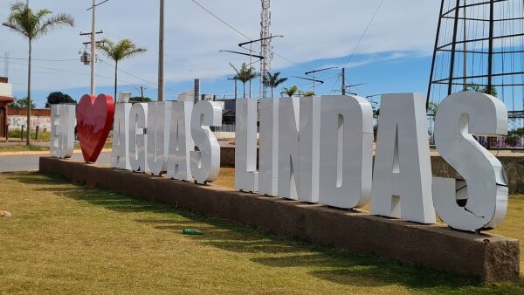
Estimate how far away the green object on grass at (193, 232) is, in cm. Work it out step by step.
Edges: (181, 231), (203, 232)
Actual size ≈ 32.2 cm
Size in pixels = √((203 − 181)² + (232 − 231)²) = 22 px
Focal length ≈ 600 px
Depth = focal length × actual size / size in pixels = 600 × 32.2 / 22 = 878.2 cm
